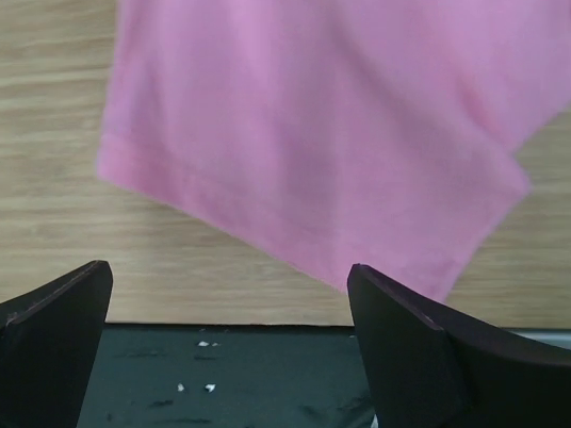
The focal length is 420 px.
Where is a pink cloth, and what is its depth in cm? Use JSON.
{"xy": [338, 117], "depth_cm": 18.4}
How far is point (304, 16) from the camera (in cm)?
17.5
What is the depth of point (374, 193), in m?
0.19
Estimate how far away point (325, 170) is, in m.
0.19
